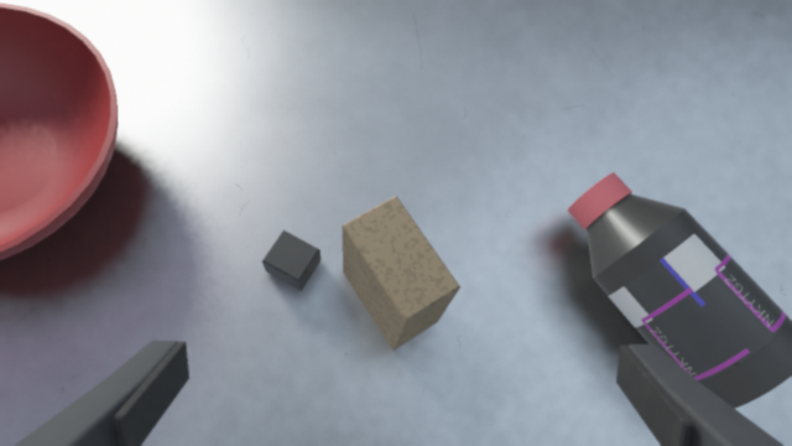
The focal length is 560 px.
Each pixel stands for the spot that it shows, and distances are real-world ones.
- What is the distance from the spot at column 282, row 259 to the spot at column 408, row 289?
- 8 centimetres
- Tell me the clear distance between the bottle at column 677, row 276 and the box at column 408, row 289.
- 8 centimetres
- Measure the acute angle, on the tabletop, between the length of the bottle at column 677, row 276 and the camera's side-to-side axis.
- 54°
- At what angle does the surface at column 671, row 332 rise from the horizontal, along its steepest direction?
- 68°
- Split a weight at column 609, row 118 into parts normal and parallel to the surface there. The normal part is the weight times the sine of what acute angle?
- 90°
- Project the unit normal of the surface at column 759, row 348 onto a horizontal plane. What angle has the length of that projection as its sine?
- 18°
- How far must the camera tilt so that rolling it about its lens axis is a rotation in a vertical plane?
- 66°
